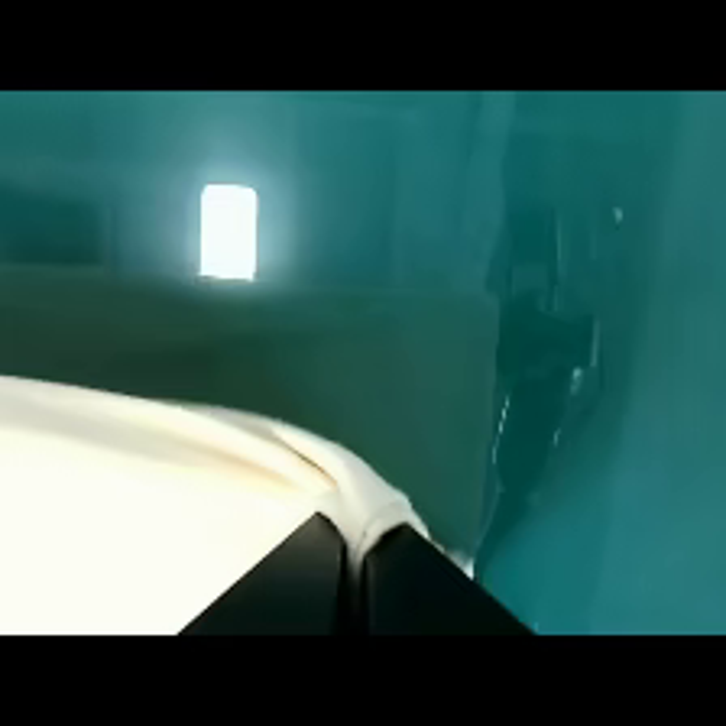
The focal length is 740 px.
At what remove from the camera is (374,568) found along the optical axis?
5.19 inches

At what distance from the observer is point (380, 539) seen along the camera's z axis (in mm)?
139

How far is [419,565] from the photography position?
128 mm

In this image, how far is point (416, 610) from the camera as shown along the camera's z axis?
0.113 metres

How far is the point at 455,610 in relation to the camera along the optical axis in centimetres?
11.2

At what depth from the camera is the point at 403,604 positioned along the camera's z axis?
0.116 meters

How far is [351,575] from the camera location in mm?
127

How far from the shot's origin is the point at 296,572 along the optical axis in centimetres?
12.2

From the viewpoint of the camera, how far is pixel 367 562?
133 millimetres
